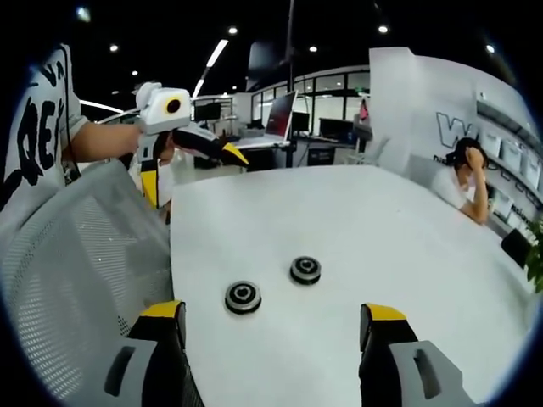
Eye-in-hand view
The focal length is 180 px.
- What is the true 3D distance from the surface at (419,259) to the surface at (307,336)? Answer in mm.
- The distance is about 281 mm.
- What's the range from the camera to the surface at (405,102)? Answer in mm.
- It's 1246 mm away.
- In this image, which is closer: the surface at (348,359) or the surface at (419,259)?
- It's the surface at (348,359).
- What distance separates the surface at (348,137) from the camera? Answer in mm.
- About 2065 mm from the camera.
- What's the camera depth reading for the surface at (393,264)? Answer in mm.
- 262 mm.
